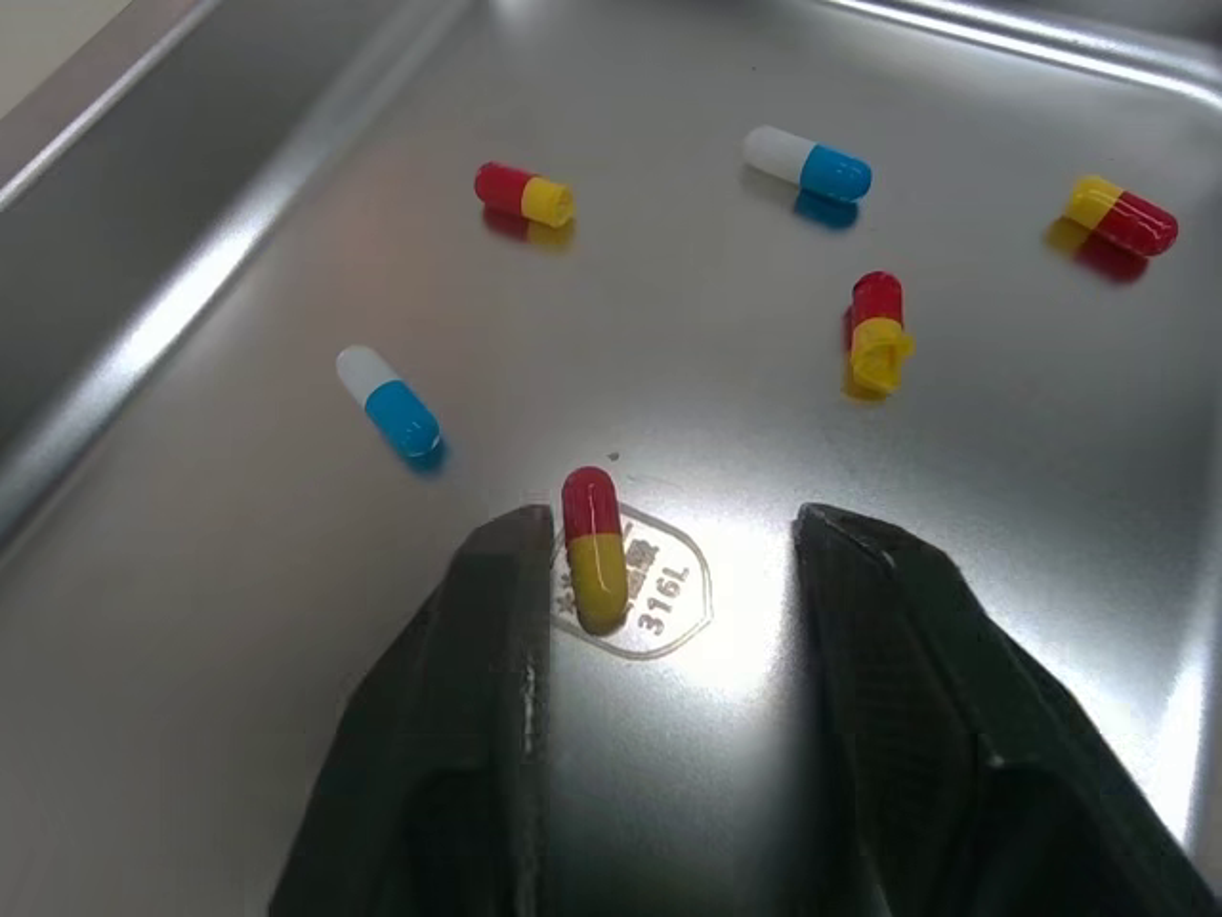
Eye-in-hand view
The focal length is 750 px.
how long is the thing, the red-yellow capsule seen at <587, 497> Approx. 0.9 inches
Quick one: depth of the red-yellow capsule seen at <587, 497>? Approx. 4.1 inches
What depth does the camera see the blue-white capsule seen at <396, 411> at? Approx. 4.3 inches
